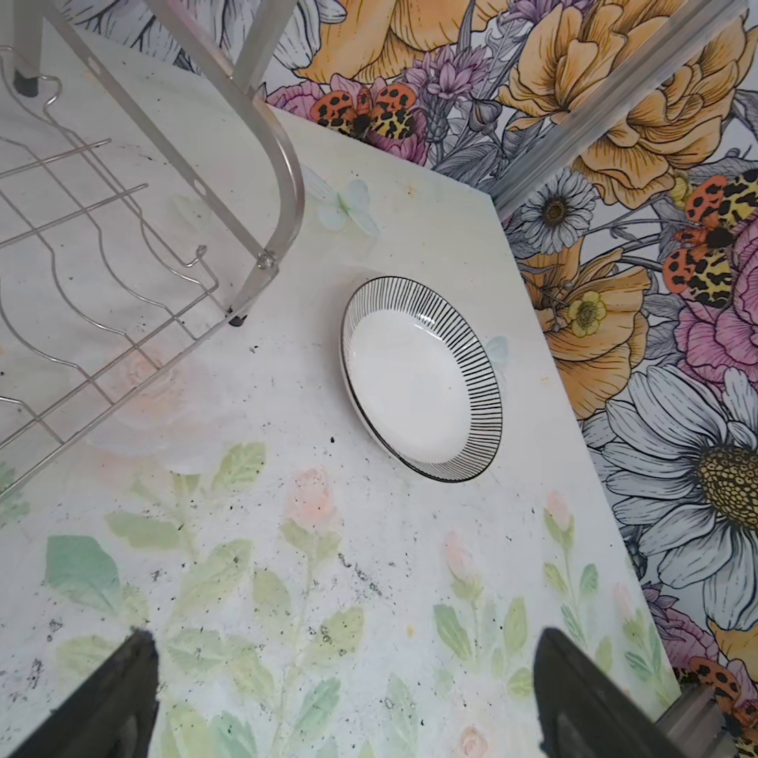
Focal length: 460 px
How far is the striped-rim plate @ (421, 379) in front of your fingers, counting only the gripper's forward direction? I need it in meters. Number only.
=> 0.382
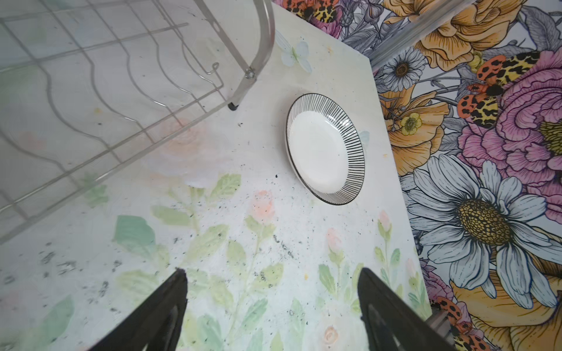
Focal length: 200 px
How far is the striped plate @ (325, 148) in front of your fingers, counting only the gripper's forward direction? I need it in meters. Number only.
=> 0.324
